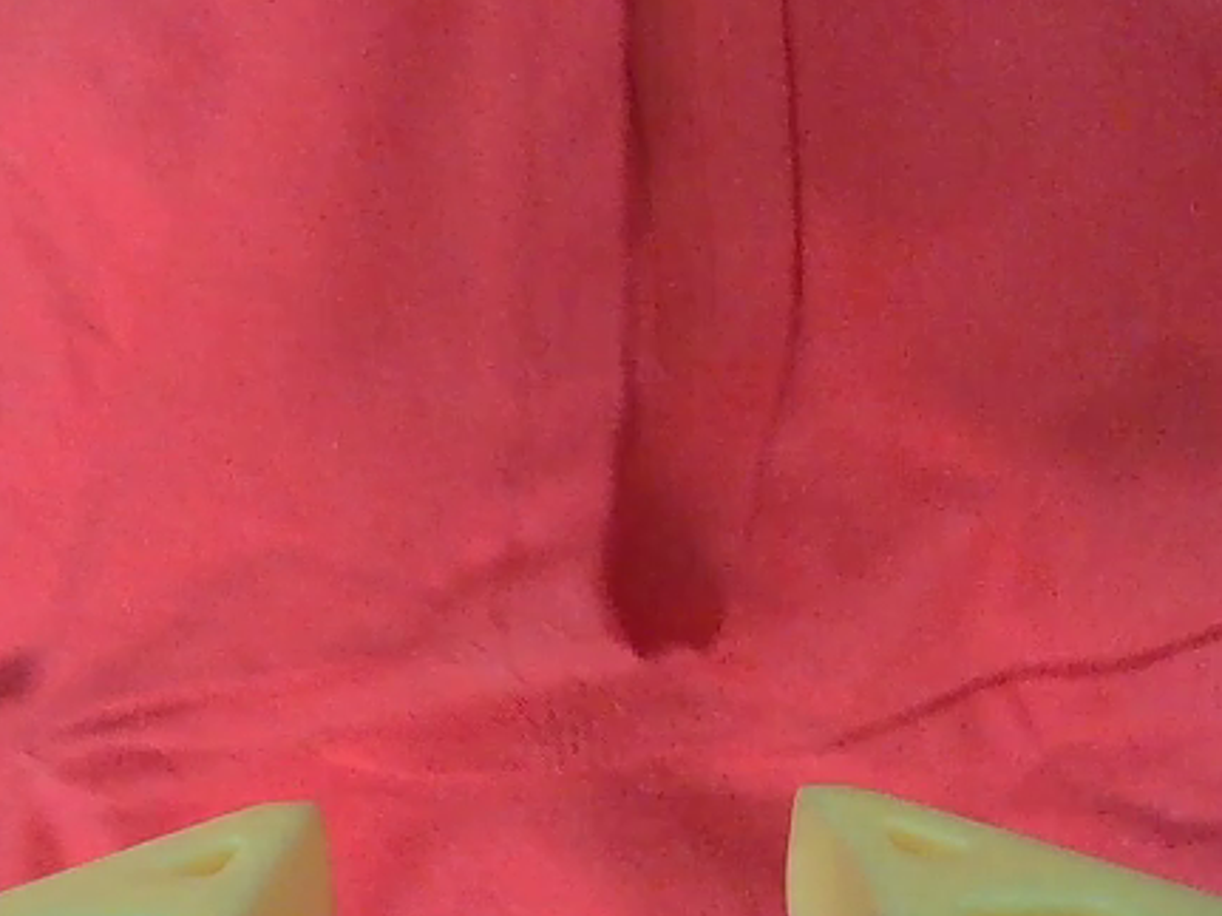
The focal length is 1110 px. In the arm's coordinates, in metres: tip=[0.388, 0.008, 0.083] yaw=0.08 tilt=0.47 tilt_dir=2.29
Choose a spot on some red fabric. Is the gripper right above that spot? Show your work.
Red fabric: at (310, 253)
Spot straight below the gripper: (693, 641)
Gap right in the picture ~ -0.058 m
Gap up in the picture ~ 0.057 m
Picture right, in the arm's axes = (cos(yaw), sin(yaw)) = (cos(0.08), sin(0.08)) = (0.997, 0.080)
Picture up, in the arm's axes = (-sin(yaw), cos(yaw)) = (-0.080, 0.997)
Move = gap right * picture right + gap up * picture up = -0.058 * (0.997, 0.080) + 0.057 * (-0.080, 0.997) = (-0.062, 0.052) m
Target = tip + move = (0.388, 0.008) + (-0.062, 0.052) = (0.326, 0.060) m
Distance to move = sqrt((-0.062)**2 + 0.052**2) = 0.081 m
Lined up (within 0.02 m)? 0.081 >= 0.02, so no
